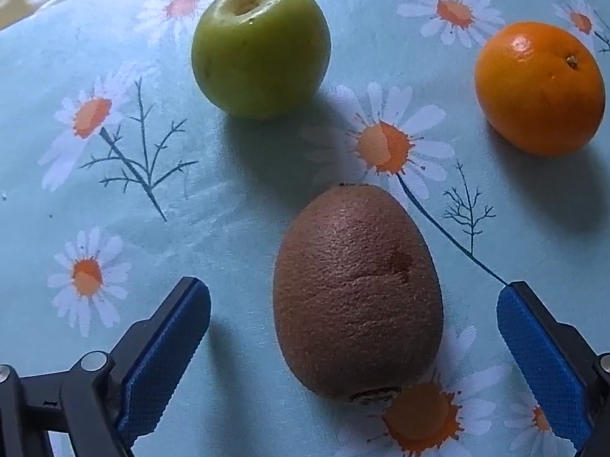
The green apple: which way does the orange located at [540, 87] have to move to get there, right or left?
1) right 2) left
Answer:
2)
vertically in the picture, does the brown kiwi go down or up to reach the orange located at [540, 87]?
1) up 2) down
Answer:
1)
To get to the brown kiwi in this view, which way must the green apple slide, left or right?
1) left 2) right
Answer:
2)
